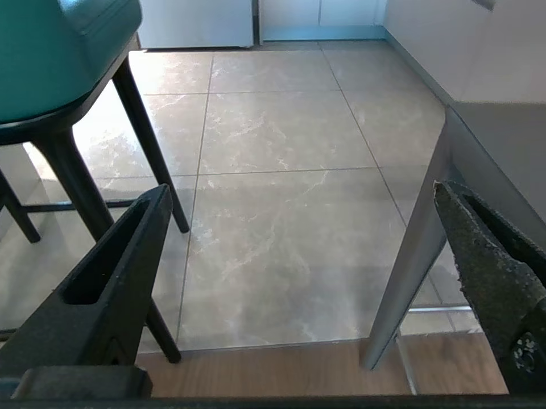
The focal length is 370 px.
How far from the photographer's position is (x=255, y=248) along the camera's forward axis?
3.143ft

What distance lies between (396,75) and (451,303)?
1.261m

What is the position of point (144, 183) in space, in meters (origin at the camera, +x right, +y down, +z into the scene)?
(-0.407, -0.067, 1.168)

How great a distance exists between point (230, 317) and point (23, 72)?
0.612 m

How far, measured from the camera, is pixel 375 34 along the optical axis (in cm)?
206.3

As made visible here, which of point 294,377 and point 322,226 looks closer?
point 294,377

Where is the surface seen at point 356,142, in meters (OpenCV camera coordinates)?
(0.304, -0.225, 1.330)

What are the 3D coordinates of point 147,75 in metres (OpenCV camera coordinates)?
(-0.600, -0.612, 1.748)

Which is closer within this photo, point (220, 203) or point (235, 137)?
point (220, 203)

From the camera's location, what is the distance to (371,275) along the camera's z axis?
892 millimetres

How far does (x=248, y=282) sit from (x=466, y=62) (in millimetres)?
1089

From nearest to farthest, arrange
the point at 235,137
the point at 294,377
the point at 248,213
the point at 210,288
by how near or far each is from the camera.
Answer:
the point at 294,377 → the point at 210,288 → the point at 248,213 → the point at 235,137

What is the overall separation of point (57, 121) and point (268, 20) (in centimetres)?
183.2

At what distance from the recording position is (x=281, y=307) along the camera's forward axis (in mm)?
828

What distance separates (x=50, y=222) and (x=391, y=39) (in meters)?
1.864

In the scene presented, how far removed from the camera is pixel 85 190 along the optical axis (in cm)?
48.7

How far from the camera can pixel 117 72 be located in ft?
2.112

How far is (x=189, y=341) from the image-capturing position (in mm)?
768

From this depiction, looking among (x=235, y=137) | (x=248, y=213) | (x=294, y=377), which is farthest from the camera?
(x=235, y=137)

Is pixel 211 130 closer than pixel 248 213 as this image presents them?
No

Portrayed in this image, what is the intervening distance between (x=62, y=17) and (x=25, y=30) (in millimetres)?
44

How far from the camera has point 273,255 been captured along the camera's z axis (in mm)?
938

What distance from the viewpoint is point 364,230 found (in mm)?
1003
